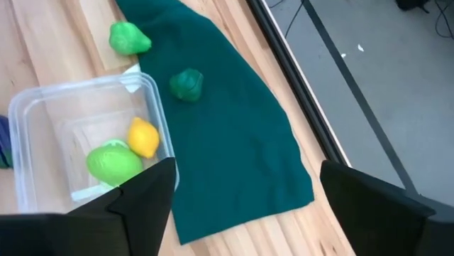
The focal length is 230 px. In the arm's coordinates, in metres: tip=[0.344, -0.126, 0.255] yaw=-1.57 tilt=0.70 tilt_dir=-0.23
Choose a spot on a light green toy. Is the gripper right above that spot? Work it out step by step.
Light green toy: at (130, 42)
Going straight down, the gripper lands at: (200, 193)
Gap right in the picture ≈ -0.119 m
Gap up in the picture ≈ 0.218 m
Picture right, in the arm's axes = (cos(yaw), sin(yaw)) = (cos(-1.57), sin(-1.57)) = (0.001, -1.000)
Picture up, in the arm's axes = (-sin(yaw), cos(yaw)) = (1.000, 0.001)
Move = gap right · picture right + gap up · picture up = -0.119 · (0.001, -1.000) + 0.218 · (1.000, 0.001) = (0.218, 0.119) m
New position = tip + move = (0.344, -0.126) + (0.218, 0.119) = (0.562, -0.007) m
Distance to move = √(0.218² + 0.119²) = 0.248 m
Lined up (within 0.02 m)? 0.248 ≥ 0.02, so no
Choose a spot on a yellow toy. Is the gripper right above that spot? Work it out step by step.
Yellow toy: at (144, 134)
Going straight down, the gripper lands at: (200, 193)
Gap right in the picture ≈ -0.084 m
Gap up in the picture ≈ 0.076 m
Picture right, in the arm's axes = (cos(yaw), sin(yaw)) = (cos(-1.57), sin(-1.57)) = (0.001, -1.000)
Picture up, in the arm's axes = (-sin(yaw), cos(yaw)) = (1.000, 0.001)
Move = gap right · picture right + gap up · picture up = -0.084 · (0.001, -1.000) + 0.076 · (1.000, 0.001) = (0.076, 0.084) m
New position = tip + move = (0.344, -0.126) + (0.076, 0.084) = (0.420, -0.042) m
Distance to move = √(0.076² + 0.084²) = 0.113 m
Lined up (within 0.02 m)? 0.113 ≥ 0.02, so no
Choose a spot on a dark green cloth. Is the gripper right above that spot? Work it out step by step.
Dark green cloth: at (245, 182)
Going straight down, the gripper lands at: (200, 193)
Gap right in the picture ≈ 0.070 m
Gap up in the picture ≈ 0.018 m
Picture right, in the arm's axes = (cos(yaw), sin(yaw)) = (cos(-1.57), sin(-1.57)) = (0.001, -1.000)
Picture up, in the arm's axes = (-sin(yaw), cos(yaw)) = (1.000, 0.001)
Move = gap right · picture right + gap up · picture up = 0.070 · (0.001, -1.000) + 0.018 · (1.000, 0.001) = (0.018, -0.070) m
New position = tip + move = (0.344, -0.126) + (0.018, -0.070) = (0.362, -0.196) m
Distance to move = √(0.018² + (-0.070)²) = 0.072 m
Lined up (within 0.02 m)? 0.072 ≥ 0.02, so no
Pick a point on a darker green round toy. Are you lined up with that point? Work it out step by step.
Darker green round toy: at (186, 82)
Going straight down, the gripper lands at: (200, 193)
Gap right in the picture ≈ -0.031 m
Gap up in the picture ≈ 0.159 m
Picture right, in the arm's axes = (cos(yaw), sin(yaw)) = (cos(-1.57), sin(-1.57)) = (0.001, -1.000)
Picture up, in the arm's axes = (-sin(yaw), cos(yaw)) = (1.000, 0.001)
Move = gap right · picture right + gap up · picture up = -0.031 · (0.001, -1.000) + 0.159 · (1.000, 0.001) = (0.159, 0.031) m
New position = tip + move = (0.344, -0.126) + (0.159, 0.031) = (0.503, -0.095) m
Distance to move = √(0.159² + 0.031²) = 0.162 m
Lined up (within 0.02 m)? 0.162 ≥ 0.02, so no
